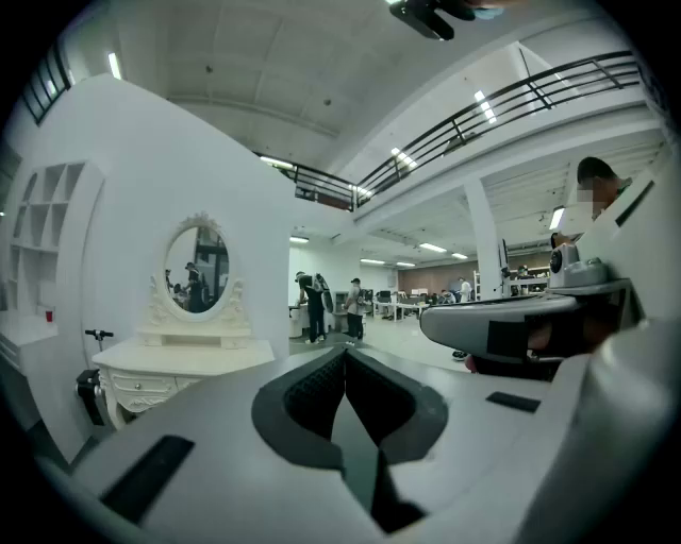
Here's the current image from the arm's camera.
The estimated depth of the surface at (363, 182) from the camera is 3.4 metres.
From the look of it, the surface at (358, 253) is 4.9 metres from the camera.
The range from the camera to the surface at (410, 186) is 2.2 metres.
Measured from the camera, the surface at (300, 249) is 3.9 metres away.
As the crow flies, the surface at (363, 182) to the surface at (358, 253) is 2.1 metres.
